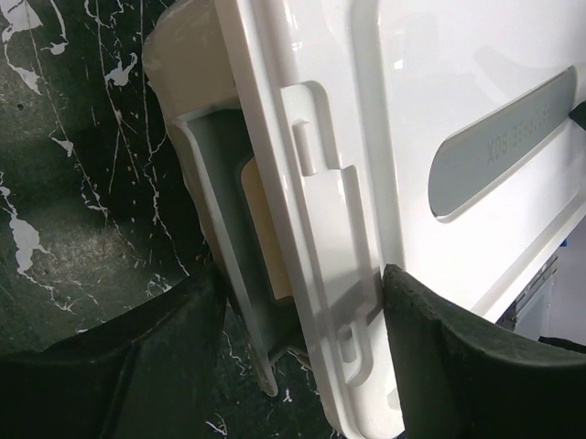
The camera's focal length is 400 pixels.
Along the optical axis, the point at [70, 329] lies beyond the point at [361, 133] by 108 mm.
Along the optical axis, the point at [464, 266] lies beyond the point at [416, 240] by 32 mm.
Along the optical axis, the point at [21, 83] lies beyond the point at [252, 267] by 60 mm.
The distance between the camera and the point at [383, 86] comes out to 119 mm.
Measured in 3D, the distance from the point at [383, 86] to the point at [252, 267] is 70 mm.
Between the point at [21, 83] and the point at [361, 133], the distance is 169 mm.
